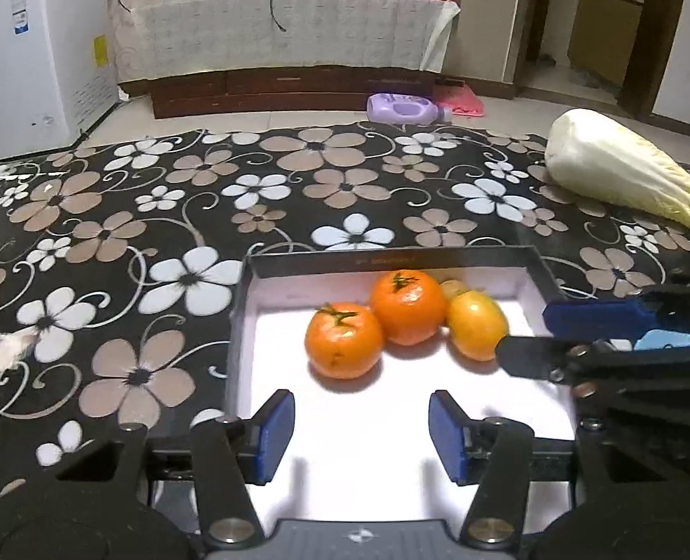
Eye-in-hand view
Q1. Compared with the small brownish fruit at x=455, y=288, is the purple bottle at x=405, y=106 farther from the camera? Answer yes or no.
A1. yes

Q2. Along the viewing direction, how far away is the large pale cabbage at x=622, y=174?
A2. about 13.7 inches

Q3. The flowered black cloth at x=141, y=294 is how far from the yellow-orange fruit at x=475, y=326?
A3. about 8.4 inches

Q4. Estimate how far from the lens the spot at x=151, y=523 is.
A4. about 2.2 inches

Q5. From the camera's viewpoint, is the yellow-orange fruit at x=475, y=326 closer in than the flowered black cloth at x=141, y=294? Answer yes or no.
A5. yes

